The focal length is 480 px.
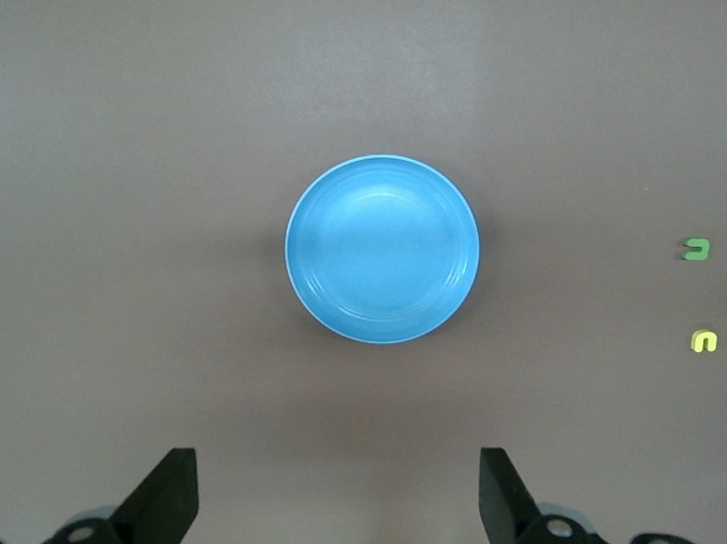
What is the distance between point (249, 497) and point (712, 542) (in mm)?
593

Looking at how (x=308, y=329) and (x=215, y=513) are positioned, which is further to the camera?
(x=215, y=513)

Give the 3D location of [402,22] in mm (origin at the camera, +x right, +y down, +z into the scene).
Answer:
(37, -236, 455)

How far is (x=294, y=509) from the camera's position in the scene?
599mm

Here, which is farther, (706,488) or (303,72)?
(706,488)

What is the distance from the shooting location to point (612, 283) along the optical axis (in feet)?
1.696

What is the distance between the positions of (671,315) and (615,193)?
156 millimetres

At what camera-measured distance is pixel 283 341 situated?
540 millimetres

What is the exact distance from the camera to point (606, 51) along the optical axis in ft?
1.502

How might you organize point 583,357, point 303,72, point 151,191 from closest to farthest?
1. point 303,72
2. point 151,191
3. point 583,357

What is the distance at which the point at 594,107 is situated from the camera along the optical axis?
47.1 cm

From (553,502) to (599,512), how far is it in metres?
0.062

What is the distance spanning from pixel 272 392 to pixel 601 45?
1.638ft

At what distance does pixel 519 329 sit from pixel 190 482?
44.8cm

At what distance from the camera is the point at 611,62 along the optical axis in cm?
46.0

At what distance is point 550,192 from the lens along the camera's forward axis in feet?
1.618

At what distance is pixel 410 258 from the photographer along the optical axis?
19.99 inches

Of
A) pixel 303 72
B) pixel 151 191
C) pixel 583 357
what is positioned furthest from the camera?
pixel 583 357

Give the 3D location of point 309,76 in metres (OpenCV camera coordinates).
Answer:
(-0.052, -0.191, 0.469)

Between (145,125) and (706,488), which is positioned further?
(706,488)

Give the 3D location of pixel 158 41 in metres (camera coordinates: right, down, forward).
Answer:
(-0.197, -0.222, 0.464)

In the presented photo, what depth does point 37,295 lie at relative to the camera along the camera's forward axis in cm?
53.2

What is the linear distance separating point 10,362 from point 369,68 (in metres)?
0.518
